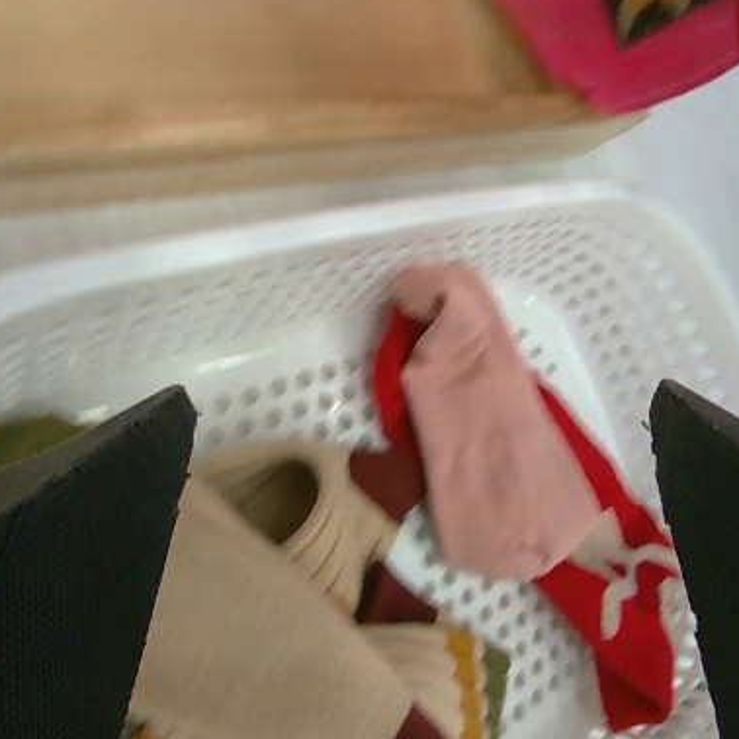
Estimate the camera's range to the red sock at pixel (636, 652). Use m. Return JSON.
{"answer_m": 0.322}
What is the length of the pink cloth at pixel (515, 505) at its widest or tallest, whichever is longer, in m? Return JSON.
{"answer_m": 0.135}
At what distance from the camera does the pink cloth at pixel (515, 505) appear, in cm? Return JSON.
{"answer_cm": 30.6}
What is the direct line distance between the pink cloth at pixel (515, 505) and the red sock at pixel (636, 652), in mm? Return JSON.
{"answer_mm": 87}
